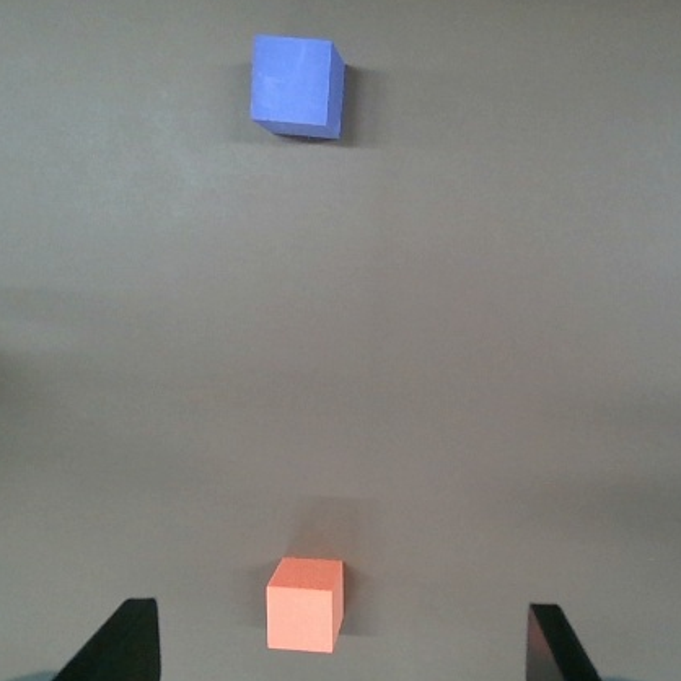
Swiping the orange block at (305, 590) toward the gripper: right or left, from the camera's view?
=> Right.
After applying np.flipud to the image, which would appear higher, the blue block at (297, 72) or the orange block at (305, 590)?
=> The orange block.
